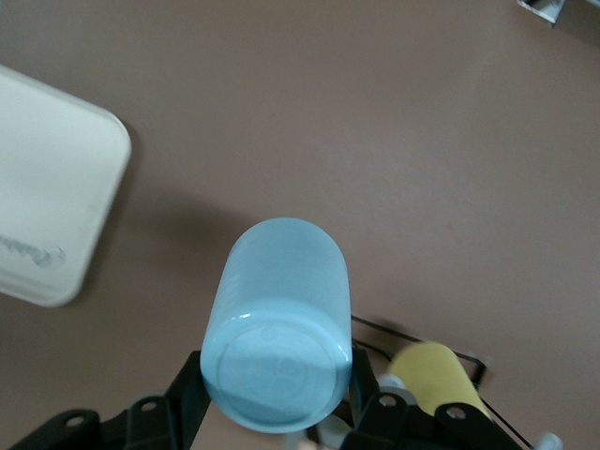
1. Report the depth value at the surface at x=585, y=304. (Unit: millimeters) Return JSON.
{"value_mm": 463}
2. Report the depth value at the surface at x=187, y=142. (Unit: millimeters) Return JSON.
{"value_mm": 395}
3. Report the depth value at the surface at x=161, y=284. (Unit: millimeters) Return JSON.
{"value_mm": 412}
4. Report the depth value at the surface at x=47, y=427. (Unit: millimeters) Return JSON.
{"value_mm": 103}
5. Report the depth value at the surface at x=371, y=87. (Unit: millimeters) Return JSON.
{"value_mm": 406}
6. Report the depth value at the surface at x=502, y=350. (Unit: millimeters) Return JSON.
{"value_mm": 461}
